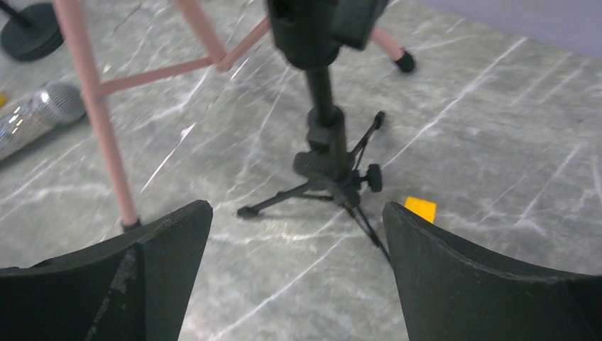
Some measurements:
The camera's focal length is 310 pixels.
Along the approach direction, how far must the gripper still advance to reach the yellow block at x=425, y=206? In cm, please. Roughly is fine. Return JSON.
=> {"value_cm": 6}
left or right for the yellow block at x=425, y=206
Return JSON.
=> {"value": "right"}
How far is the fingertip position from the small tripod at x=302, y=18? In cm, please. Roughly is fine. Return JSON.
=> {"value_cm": 9}
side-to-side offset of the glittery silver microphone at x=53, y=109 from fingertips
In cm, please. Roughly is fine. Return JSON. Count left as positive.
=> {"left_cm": 29}
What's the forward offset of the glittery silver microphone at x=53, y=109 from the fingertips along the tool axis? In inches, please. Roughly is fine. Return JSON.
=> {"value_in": 8}
